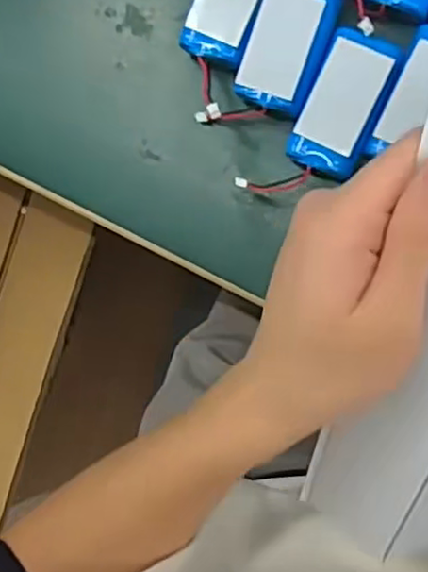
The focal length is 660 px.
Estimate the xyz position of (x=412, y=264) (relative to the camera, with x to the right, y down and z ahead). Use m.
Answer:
(0.071, -0.007, 0.229)

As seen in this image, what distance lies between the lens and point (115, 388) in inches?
34.08

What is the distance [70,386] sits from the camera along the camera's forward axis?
0.820 meters

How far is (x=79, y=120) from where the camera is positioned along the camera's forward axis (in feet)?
1.494

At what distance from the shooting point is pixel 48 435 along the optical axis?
798 mm

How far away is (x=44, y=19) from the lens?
425mm

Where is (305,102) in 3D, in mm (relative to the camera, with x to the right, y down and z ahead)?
(47, -90, 331)

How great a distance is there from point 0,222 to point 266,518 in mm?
391

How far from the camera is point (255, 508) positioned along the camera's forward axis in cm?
43.1

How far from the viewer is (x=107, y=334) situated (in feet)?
2.802

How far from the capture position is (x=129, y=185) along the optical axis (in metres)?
0.472

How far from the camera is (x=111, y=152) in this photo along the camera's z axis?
0.463 metres

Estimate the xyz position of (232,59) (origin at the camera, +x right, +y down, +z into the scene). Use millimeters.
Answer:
(11, -113, 343)
